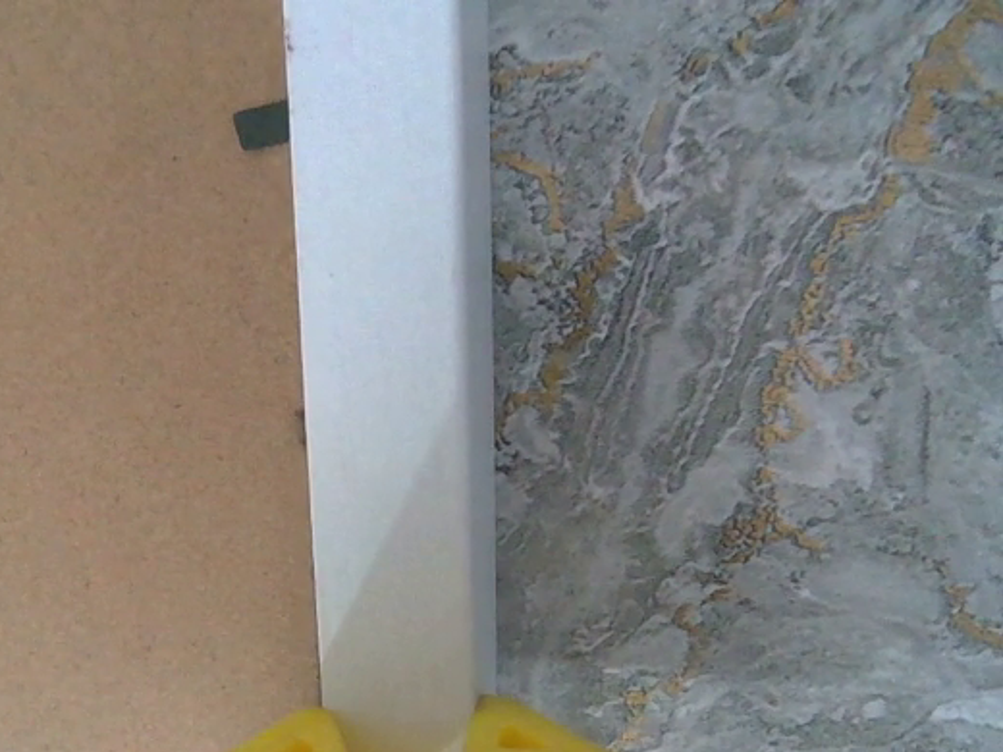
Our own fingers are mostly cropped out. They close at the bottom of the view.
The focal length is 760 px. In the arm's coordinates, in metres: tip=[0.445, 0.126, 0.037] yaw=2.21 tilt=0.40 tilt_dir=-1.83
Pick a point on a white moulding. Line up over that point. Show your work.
White moulding: pixel (386, 76)
Going straight down, the gripper lands at: (400, 748)
Error right in the picture ≈ 0.000 m
Error up in the picture ≈ 0.079 m
Picture right, in the arm's axes = (cos(yaw), sin(yaw)) = (cos(2.21), sin(2.21)) = (-0.597, 0.803)
Picture up, in the arm's axes = (-sin(yaw), cos(yaw)) = (-0.803, -0.597)
Move = error right × picture right + error up × picture up = 0.000 × (-0.597, 0.803) + 0.079 × (-0.803, -0.597) = (-0.063, -0.047) m
Target = tip + move = (0.445, 0.126) + (-0.063, -0.047) = (0.382, 0.079) m
Distance to move = √((-0.063)² + (-0.047)²) = 0.079 m
Lined up before moving (within 0.02 m)? 0.079 ≥ 0.02, so no
